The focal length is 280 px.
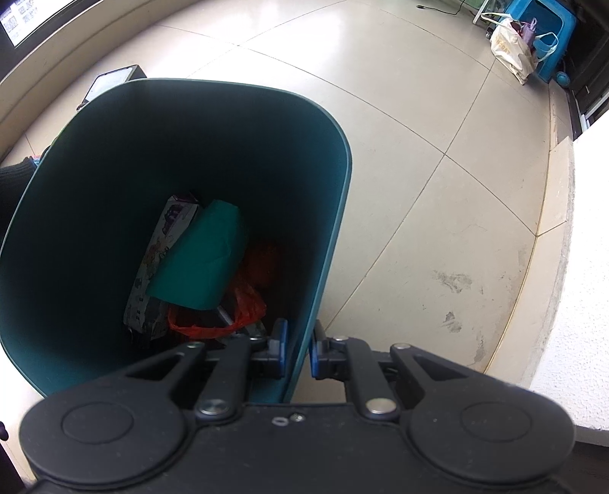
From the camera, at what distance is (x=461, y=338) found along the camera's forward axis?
404 mm

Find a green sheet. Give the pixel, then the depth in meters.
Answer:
(201, 261), 0.261 meters

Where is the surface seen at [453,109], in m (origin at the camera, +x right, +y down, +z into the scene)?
(0.384, -0.377, 0.557)

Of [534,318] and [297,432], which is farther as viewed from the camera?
[534,318]

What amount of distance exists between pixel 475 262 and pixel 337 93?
0.453m

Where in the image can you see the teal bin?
(334, 213)

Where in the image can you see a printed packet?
[160,266]

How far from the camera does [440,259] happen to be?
44.1 cm

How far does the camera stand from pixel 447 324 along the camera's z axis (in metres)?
0.410

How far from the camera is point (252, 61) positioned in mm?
572

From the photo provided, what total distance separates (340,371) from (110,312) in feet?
0.836

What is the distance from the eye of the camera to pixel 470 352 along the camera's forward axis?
396 mm

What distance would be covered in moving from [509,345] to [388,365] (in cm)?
45.3

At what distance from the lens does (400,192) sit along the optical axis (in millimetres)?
474

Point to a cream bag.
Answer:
(507, 45)

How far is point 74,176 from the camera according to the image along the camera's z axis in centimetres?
16.8

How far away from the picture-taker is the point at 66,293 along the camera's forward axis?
7.26 inches

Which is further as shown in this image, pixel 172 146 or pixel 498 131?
pixel 498 131

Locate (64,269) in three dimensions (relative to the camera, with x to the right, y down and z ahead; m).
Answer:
(-0.203, 0.008, 0.181)

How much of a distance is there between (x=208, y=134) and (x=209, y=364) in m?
0.180

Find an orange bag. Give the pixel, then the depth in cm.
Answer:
(243, 315), 27.4 cm

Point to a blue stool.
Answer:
[566,31]

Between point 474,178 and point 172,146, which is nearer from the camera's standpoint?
point 172,146
